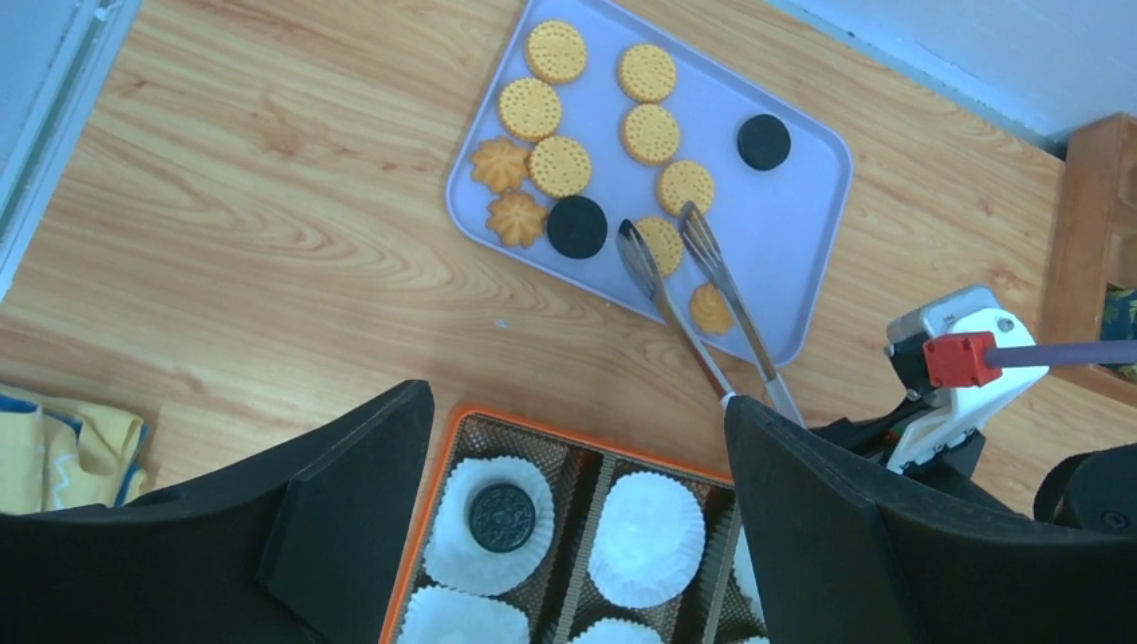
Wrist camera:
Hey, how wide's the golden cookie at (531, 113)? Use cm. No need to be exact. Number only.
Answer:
5
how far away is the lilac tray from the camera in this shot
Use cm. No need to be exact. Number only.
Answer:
49
